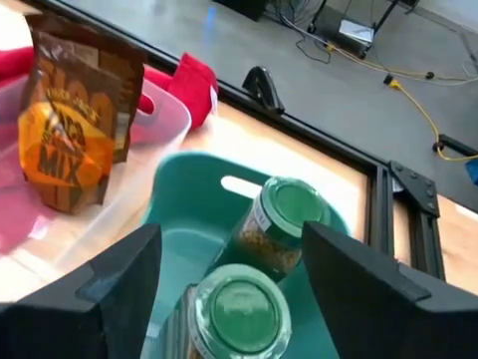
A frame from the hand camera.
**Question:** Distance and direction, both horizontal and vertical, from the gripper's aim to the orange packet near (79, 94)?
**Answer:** 9.0 cm to the left and 3.5 cm up

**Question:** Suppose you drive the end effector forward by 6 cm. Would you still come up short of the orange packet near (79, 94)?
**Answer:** Yes

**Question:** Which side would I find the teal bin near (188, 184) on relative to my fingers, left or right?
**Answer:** Left

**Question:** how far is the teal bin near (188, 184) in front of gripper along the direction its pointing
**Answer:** 13.7 cm

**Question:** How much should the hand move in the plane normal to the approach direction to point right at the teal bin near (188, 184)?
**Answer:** 2.4 cm to the left and 3.7 cm down

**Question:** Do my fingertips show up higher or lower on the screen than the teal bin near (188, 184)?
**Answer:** Lower

